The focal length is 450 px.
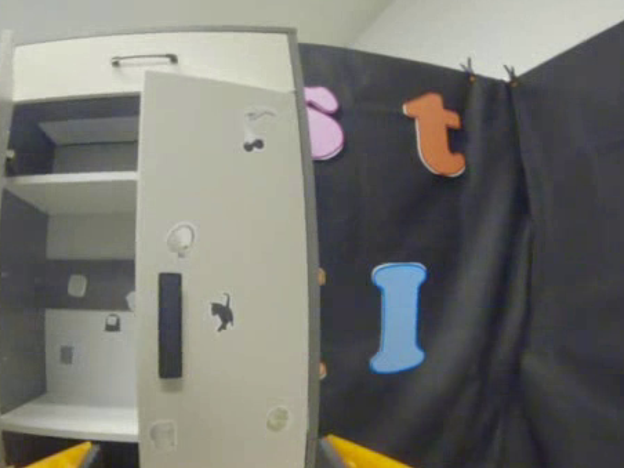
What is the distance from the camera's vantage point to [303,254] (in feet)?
2.22

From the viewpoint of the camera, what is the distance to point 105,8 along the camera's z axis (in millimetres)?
2106

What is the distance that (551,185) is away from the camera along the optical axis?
1.19m

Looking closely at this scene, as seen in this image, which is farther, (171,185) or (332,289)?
(332,289)

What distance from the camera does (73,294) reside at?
2.724ft

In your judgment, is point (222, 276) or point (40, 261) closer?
point (222, 276)

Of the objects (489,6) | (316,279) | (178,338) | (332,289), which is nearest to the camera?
(178,338)

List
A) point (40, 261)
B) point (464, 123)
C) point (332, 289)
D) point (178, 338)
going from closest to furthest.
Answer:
point (178, 338) → point (40, 261) → point (332, 289) → point (464, 123)

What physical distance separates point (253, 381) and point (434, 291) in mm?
689

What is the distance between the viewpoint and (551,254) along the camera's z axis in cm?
116.5

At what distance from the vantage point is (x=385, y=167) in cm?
116.3

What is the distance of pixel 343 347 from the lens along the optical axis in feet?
3.49

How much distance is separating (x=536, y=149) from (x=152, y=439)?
52.61 inches

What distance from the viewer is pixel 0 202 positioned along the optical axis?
571mm

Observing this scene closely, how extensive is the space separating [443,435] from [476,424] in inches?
4.62

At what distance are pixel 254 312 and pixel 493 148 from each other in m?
1.02

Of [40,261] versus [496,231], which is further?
[496,231]

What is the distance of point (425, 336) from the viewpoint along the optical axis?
3.705 ft

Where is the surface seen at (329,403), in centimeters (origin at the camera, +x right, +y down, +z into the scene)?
(6.1, 47.7, 104.0)

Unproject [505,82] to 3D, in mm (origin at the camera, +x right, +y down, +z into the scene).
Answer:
(701, -589, 1360)

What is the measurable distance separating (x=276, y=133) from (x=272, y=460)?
58.4cm

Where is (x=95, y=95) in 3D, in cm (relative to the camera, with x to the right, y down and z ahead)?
(-34.9, -27.4, 64.9)

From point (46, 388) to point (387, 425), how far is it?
86.1cm
